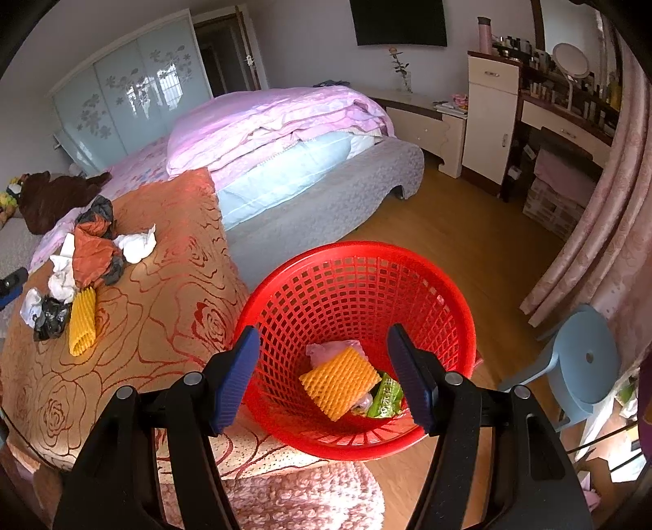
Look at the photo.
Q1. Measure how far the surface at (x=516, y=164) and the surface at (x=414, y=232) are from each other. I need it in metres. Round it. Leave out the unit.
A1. 0.82

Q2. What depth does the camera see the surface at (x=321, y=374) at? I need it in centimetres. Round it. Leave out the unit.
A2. 27

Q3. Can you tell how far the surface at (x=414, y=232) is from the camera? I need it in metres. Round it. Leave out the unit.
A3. 1.05

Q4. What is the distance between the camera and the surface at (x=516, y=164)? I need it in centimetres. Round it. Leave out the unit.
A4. 101

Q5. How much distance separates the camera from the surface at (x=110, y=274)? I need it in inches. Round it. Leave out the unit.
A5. 8

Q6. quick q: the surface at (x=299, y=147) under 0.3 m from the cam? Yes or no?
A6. no

